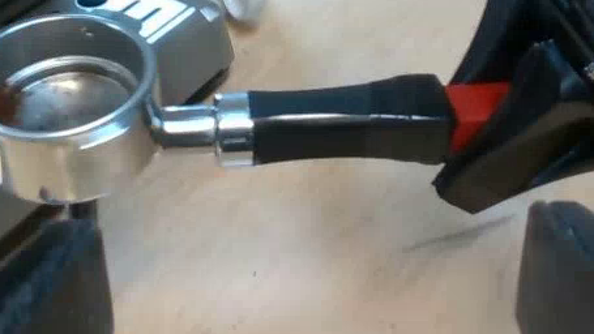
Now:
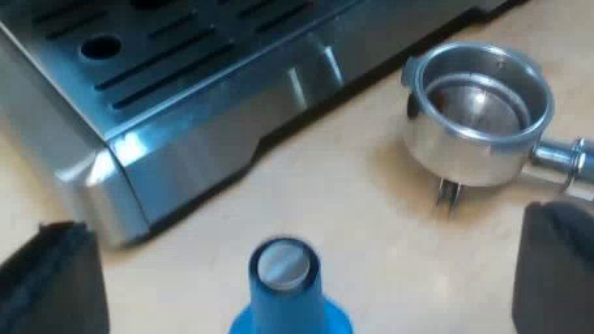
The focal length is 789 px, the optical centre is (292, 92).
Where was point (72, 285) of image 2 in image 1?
on the gripper
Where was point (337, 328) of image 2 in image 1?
out of view
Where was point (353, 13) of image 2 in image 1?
hidden
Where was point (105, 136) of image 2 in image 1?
out of view
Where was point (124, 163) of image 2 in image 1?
out of view
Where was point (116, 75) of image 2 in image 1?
out of view
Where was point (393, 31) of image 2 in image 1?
hidden
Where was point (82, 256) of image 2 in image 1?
on the gripper
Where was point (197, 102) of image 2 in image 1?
out of view
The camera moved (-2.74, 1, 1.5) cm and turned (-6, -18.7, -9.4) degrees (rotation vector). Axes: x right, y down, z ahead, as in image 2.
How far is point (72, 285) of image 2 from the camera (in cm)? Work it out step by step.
Same point in image 1: it moves with the camera, so can't triangulate
Depth ≈ 10.1 cm
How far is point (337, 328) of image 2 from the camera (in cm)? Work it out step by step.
Same point in image 1: out of view, so can't triangulate
Depth ≈ 30.7 cm
